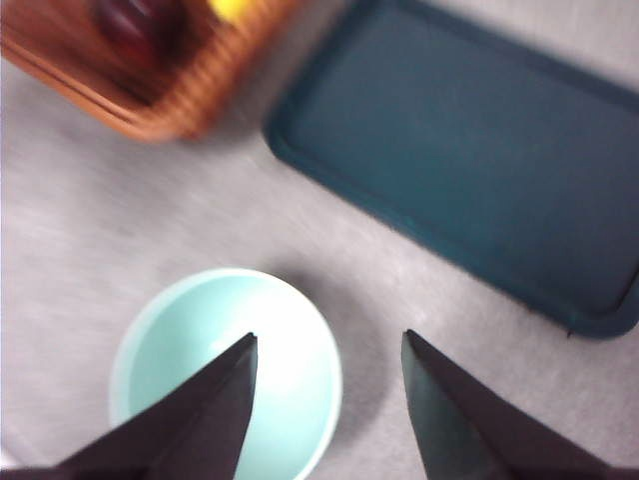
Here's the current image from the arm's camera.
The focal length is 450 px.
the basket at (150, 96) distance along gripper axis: 0.260 m
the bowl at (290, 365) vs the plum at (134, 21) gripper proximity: the bowl
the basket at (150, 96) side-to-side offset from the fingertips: left: 0.137 m
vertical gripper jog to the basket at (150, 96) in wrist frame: up: 0.048 m
